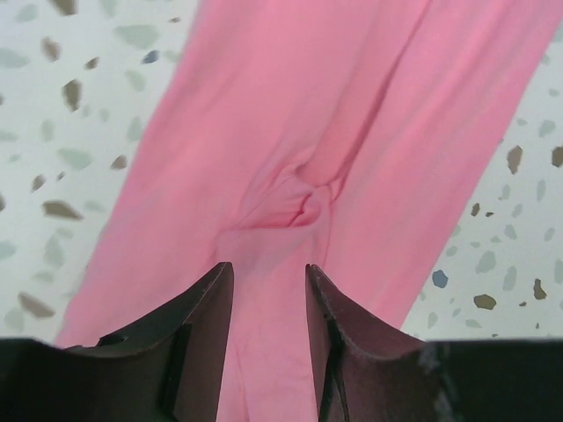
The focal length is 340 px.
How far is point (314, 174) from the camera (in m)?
0.24
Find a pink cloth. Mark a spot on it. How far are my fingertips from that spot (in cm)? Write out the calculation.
Where the fingertips would meet: at (268, 270), depth: about 14.8 cm
Pink cloth: at (325, 132), depth: about 24.1 cm
Forward = object depth - fingertip depth = 24.1 - 14.8 = 9.3 cm
Right of the fingertips: about 3.5 cm
Down from the fingertips: about -8.2 cm
Distance = sqrt(forward^2 + right^2 + down^2) = sqrt(9.3^2 + 3.5^2 + (-8.2)^2) = 12.9 cm
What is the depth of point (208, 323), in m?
0.10
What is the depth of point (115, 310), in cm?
24.9
